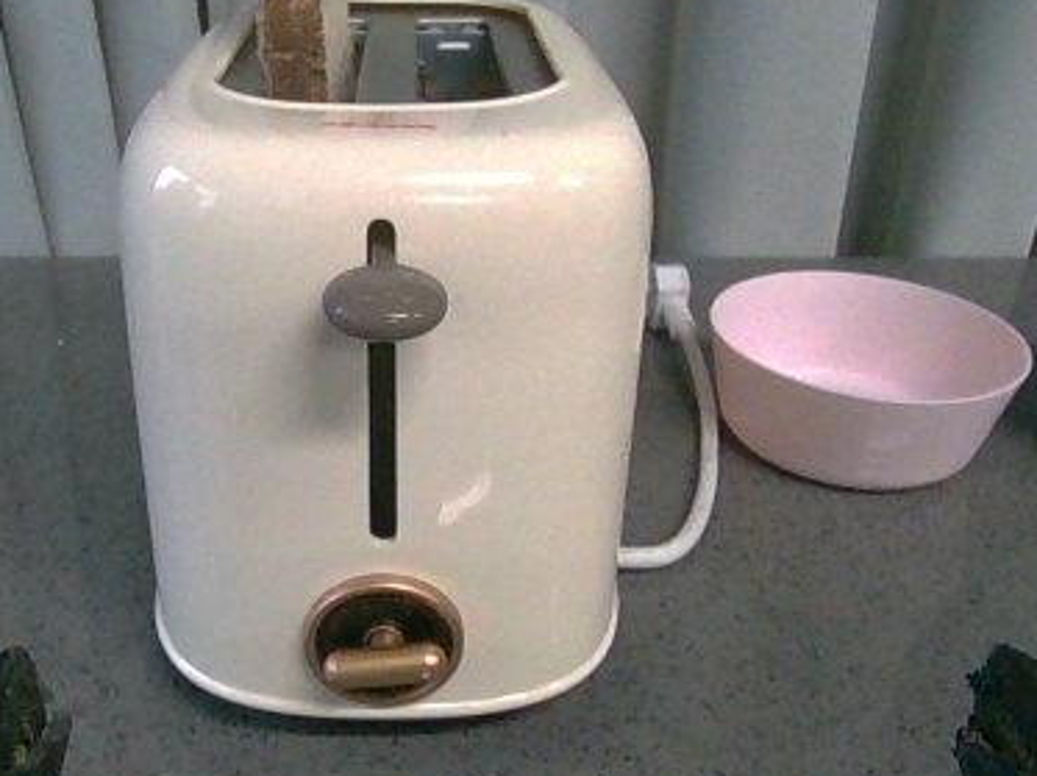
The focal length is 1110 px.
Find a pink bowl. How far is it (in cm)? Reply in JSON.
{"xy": [882, 371], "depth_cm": 47.6}
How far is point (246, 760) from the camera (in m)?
0.298
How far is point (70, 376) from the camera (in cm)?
49.4
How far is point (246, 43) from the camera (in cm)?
33.0
